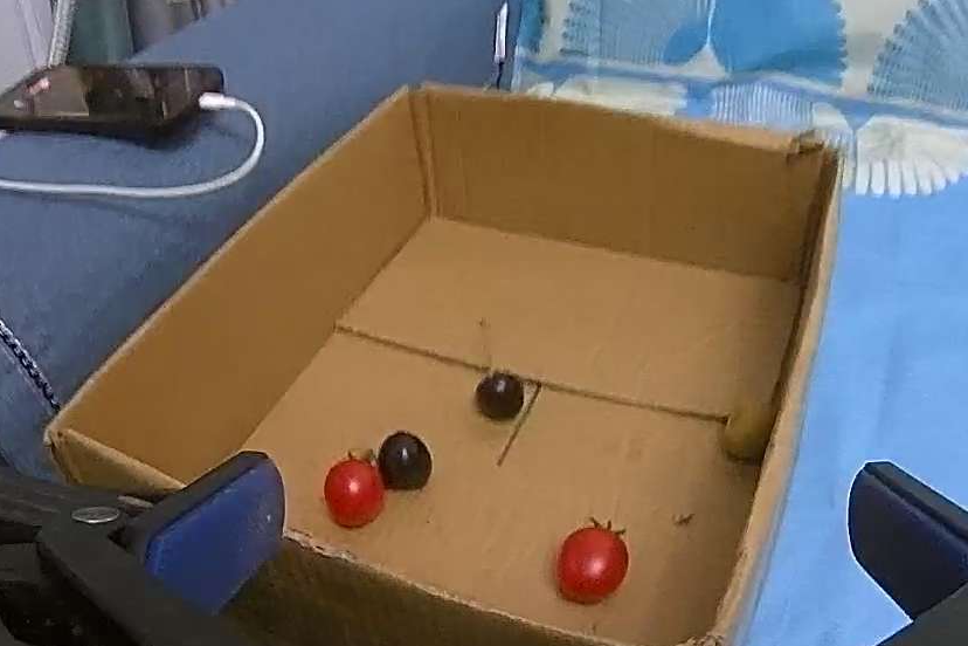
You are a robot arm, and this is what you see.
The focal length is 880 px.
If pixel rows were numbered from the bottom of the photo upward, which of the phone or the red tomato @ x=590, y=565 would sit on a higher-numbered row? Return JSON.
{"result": "the phone"}

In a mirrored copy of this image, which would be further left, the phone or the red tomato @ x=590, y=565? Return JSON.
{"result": "the red tomato"}

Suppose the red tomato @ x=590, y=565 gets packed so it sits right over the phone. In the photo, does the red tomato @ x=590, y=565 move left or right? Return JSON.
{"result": "left"}

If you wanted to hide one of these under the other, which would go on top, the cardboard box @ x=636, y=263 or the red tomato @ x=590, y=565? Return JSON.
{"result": "the cardboard box"}

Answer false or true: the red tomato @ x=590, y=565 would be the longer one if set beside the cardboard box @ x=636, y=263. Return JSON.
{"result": "false"}

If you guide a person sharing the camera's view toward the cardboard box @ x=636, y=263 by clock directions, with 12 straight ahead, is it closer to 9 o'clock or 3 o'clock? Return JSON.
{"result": "3 o'clock"}

